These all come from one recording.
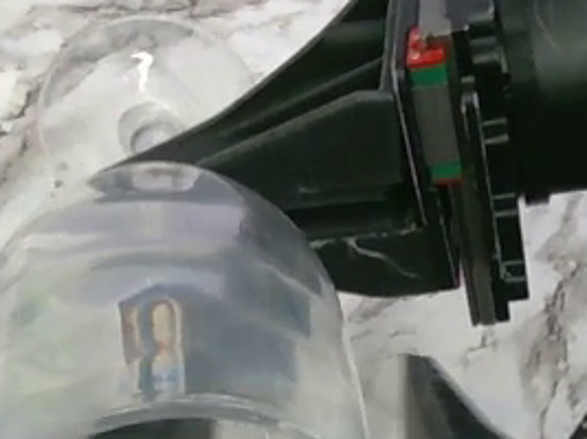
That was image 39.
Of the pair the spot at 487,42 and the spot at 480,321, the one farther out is the spot at 480,321.
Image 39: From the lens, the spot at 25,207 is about 41.8 cm away.
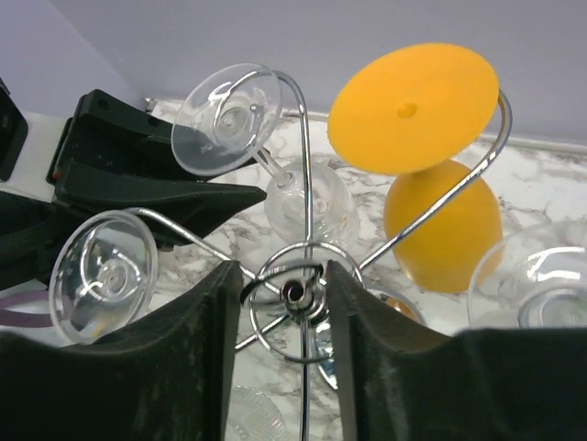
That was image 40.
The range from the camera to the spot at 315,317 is 16.0 cm.
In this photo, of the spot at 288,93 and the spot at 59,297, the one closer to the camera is the spot at 59,297.
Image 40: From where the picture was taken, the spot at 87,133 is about 22.8 cm away.
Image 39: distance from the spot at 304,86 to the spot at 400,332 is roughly 21.2 cm
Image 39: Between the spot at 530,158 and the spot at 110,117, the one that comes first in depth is the spot at 530,158.
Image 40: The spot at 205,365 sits 8.7 cm from the camera.
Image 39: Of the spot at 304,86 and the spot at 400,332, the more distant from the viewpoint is the spot at 400,332.
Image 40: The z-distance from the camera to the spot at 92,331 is 17.3 cm.
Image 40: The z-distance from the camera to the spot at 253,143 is 19.1 cm.
